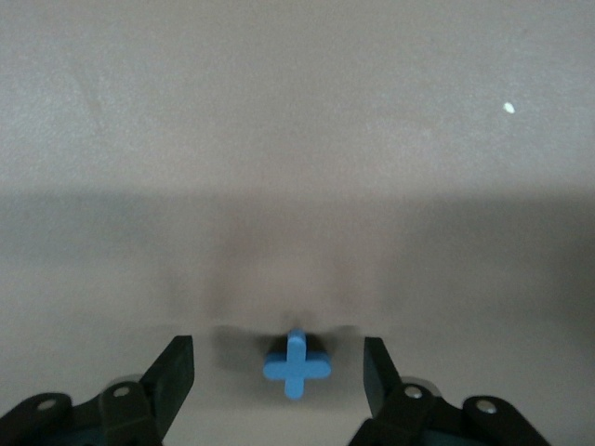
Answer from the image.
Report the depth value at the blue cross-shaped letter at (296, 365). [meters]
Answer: 0.162 m
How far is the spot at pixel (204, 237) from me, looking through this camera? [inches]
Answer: 6.2 in
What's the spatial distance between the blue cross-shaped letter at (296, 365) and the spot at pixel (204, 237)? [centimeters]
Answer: 7.0 cm
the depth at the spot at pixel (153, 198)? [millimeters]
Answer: 155 mm
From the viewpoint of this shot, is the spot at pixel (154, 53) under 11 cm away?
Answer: no
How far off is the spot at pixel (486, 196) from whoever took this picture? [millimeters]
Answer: 157 mm
